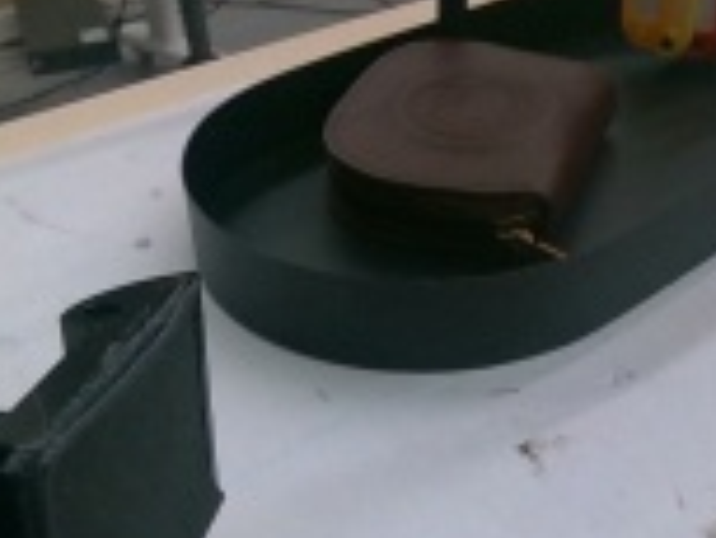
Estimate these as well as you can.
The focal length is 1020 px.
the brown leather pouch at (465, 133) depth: 333 mm
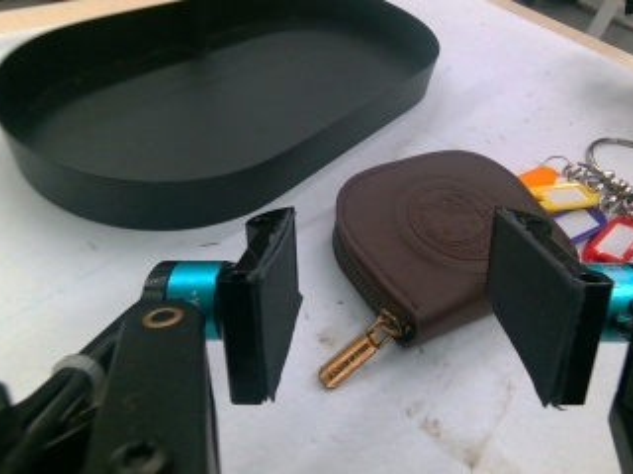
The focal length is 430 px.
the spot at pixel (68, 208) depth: 201 mm
